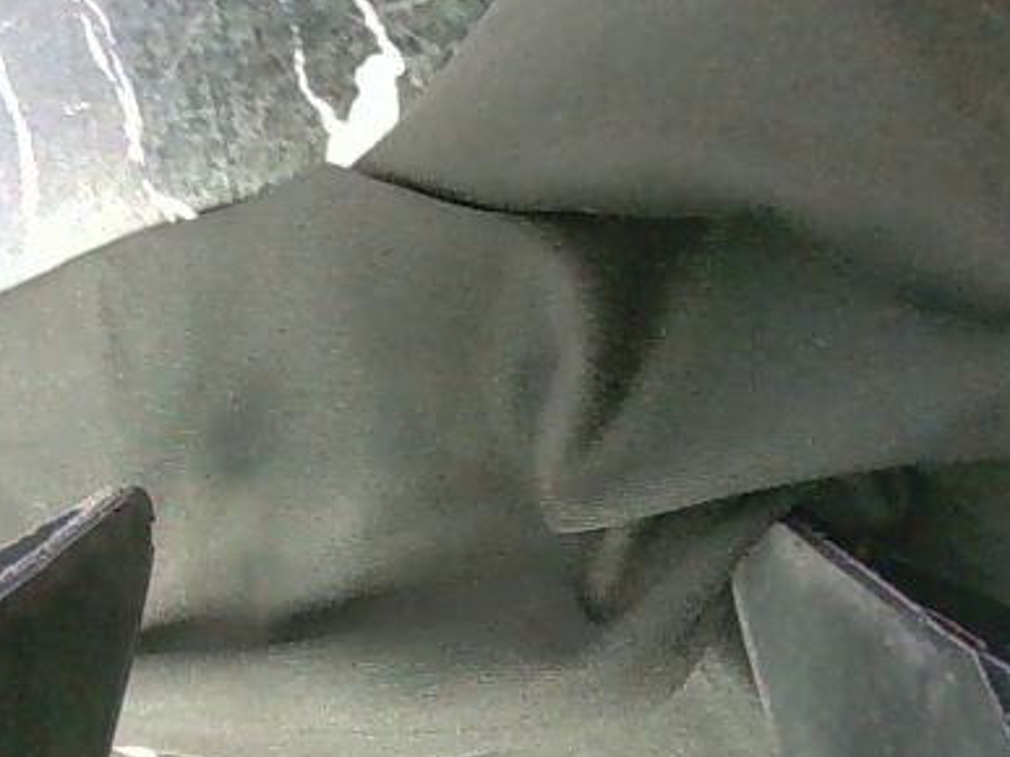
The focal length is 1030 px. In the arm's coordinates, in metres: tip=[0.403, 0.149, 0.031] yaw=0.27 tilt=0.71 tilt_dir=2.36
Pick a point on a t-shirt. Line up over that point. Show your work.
T-shirt: at (593, 398)
Where the gripper would land: (442, 507)
Gap right in the image ≈ 0.023 m
Gap up in the image ≈ 0.021 m
Image right, in the arm's axes = (cos(yaw), sin(yaw)) = (cos(0.27), sin(0.27)) = (0.964, 0.267)
Image up, in the arm's axes = (-sin(yaw), cos(yaw)) = (-0.267, 0.964)
Move = gap right × image right + gap up × image up = 0.023 × (0.964, 0.267) + 0.021 × (-0.267, 0.964) = (0.017, 0.026) m
Target = tip + move = (0.403, 0.149) + (0.017, 0.026) = (0.420, 0.175) m
Length of the move = √(0.017² + 0.026²) = 0.031 m
Lined up before the move (within 0.02 m)? 0.031 ≥ 0.02, so no
